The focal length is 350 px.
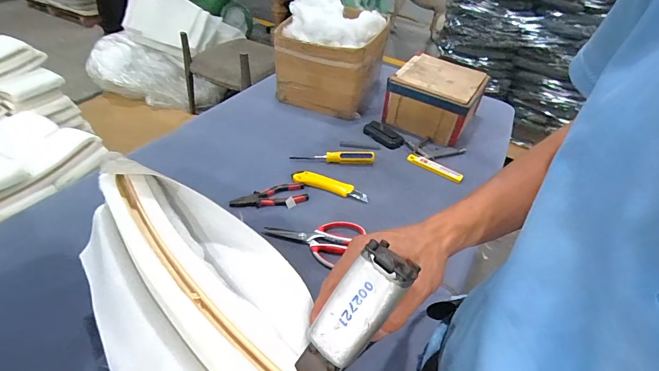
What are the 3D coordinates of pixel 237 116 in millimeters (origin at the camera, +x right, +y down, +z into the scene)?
(-252, -189, 954)

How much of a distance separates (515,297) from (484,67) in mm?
2036

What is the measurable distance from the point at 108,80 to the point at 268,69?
969mm

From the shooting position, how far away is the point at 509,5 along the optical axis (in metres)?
1.803

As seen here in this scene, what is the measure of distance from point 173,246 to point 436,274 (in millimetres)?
274

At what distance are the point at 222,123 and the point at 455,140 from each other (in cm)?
61.1

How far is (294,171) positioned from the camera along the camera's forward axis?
814 millimetres

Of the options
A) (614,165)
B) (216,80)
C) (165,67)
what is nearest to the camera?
(614,165)

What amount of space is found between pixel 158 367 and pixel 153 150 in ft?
1.846

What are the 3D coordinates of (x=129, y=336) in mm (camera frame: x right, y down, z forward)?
(-206, 155, 360)

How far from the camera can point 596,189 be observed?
0.217m

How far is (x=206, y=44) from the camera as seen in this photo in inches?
89.17

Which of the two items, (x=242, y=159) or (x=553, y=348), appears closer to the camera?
(x=553, y=348)

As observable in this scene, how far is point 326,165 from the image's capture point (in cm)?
81.5

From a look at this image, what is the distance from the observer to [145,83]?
2164mm

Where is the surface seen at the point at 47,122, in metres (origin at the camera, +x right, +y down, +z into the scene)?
(-1.044, -0.231, 1.292)

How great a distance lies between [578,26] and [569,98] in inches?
15.45

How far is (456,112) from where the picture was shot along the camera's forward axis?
847 millimetres

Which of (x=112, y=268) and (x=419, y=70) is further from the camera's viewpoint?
(x=419, y=70)

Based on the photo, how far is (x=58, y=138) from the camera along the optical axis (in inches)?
48.22

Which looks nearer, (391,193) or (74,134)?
(391,193)

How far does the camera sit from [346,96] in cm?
94.1

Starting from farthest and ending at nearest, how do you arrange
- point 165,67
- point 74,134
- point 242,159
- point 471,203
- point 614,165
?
point 165,67 > point 74,134 > point 242,159 > point 471,203 > point 614,165
